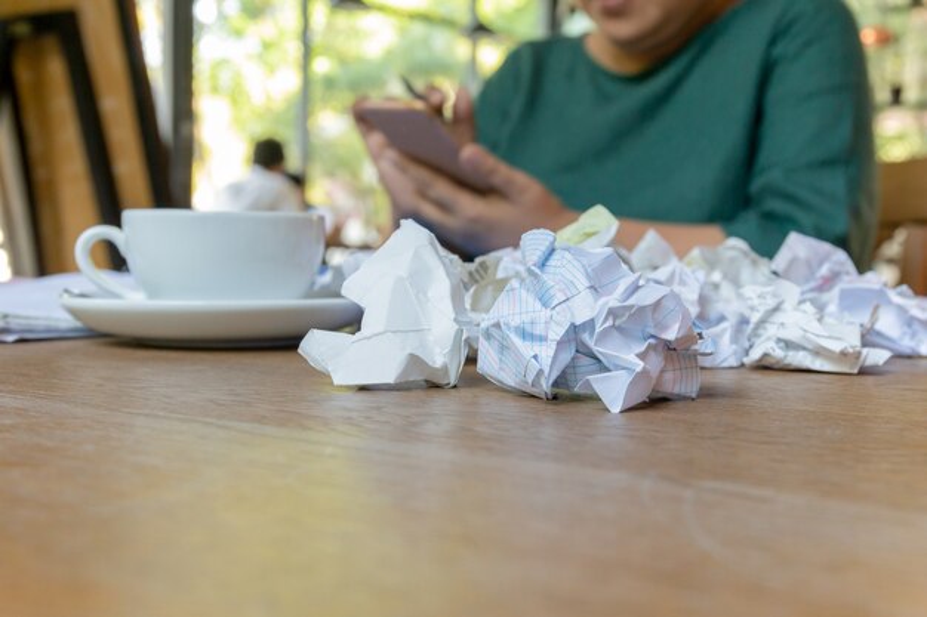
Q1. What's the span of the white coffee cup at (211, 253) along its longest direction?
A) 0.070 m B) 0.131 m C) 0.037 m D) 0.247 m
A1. B) 0.131 m

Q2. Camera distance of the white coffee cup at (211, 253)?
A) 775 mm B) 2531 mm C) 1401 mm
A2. A) 775 mm

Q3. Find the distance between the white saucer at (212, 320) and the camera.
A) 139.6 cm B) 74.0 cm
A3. B) 74.0 cm

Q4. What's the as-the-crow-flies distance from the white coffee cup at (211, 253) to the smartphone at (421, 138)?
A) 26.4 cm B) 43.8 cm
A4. A) 26.4 cm

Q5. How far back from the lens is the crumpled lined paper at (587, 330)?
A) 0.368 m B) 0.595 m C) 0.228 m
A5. B) 0.595 m

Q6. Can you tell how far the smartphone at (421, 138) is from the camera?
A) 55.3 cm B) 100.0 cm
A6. B) 100.0 cm

